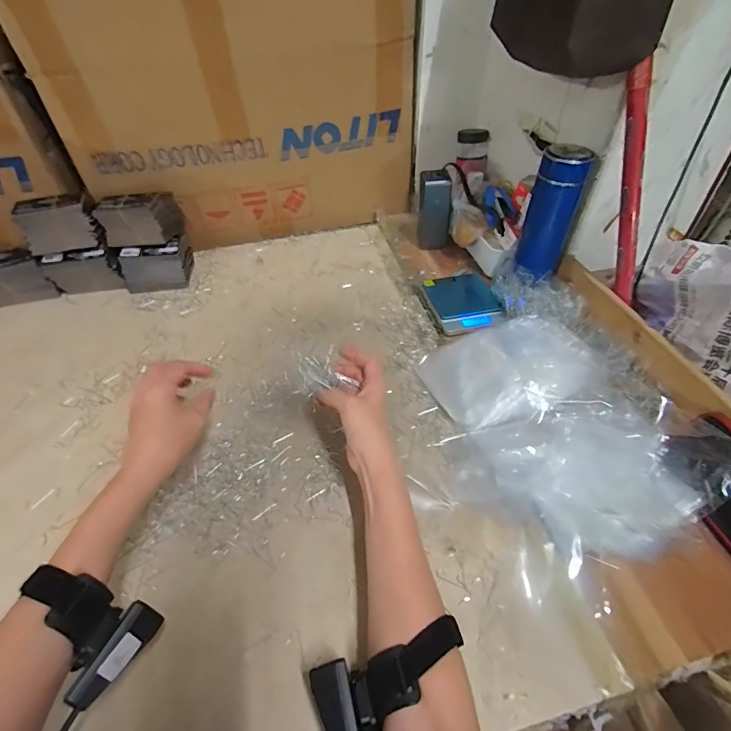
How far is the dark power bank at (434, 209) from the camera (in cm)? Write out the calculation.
Opposite edges: (436, 170), (432, 249)
Real span ≈ 14.5 cm
Span in pixels = √((436 - 432)² + (249 - 170)²) = 79 px
Focal length ≈ 420 px
Distance = focal length · real span / span in pixels = 420 · 14.5 / 79 = 77.1 cm
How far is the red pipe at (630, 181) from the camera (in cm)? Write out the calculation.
Opposite edges: (641, 61), (620, 298)
Real span ≈ 29.2 cm
Span in pixels = √((641 - 620)² + (298 - 61)²) = 238 px
Distance = focal length · real span / span in pixels = 420 · 29.2 / 238 = 51.5 cm
